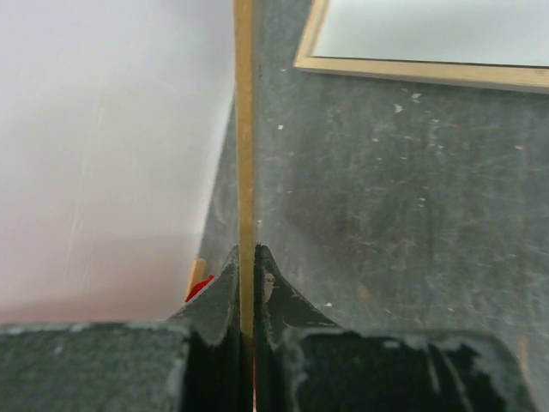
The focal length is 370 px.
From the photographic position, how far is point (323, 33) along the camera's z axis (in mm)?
560

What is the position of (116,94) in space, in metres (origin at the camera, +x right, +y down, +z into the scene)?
(-0.263, -0.184, 0.599)

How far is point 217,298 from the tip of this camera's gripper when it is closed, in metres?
0.059

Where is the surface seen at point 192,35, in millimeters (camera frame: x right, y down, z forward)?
(-149, -308, 661)

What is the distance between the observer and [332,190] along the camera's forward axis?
1.703ft

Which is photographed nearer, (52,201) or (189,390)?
(189,390)

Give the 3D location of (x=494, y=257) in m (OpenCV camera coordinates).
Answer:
(0.214, 0.050, 0.372)

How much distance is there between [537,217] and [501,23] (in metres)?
0.202

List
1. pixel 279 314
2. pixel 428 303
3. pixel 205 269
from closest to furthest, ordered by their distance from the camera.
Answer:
pixel 279 314
pixel 428 303
pixel 205 269

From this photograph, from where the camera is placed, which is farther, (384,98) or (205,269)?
(205,269)

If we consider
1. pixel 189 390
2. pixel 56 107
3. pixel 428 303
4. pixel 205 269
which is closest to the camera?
pixel 189 390

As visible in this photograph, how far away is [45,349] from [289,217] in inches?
21.31

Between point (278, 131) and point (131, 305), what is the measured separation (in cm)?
42.6

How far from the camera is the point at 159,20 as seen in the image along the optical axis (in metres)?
0.620

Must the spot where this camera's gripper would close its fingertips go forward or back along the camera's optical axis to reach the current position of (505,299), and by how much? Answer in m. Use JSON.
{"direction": "forward", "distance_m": 0.212}

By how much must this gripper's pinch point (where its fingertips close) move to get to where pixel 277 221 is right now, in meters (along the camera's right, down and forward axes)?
(0.014, 0.006, 0.439)

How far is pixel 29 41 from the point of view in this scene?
0.511 metres

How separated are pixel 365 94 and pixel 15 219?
1.788ft

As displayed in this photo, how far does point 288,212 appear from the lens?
574mm

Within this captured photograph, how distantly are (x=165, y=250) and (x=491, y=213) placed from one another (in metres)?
0.549

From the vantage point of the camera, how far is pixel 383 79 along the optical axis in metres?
0.482

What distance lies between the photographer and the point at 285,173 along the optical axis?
0.589 metres

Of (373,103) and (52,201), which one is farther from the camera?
(52,201)

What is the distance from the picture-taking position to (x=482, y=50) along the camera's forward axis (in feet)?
1.316

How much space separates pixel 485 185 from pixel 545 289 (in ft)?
0.355

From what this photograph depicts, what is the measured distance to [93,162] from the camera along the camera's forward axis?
0.597m

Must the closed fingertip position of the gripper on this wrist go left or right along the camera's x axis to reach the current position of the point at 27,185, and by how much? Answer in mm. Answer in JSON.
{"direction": "left", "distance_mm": 368}
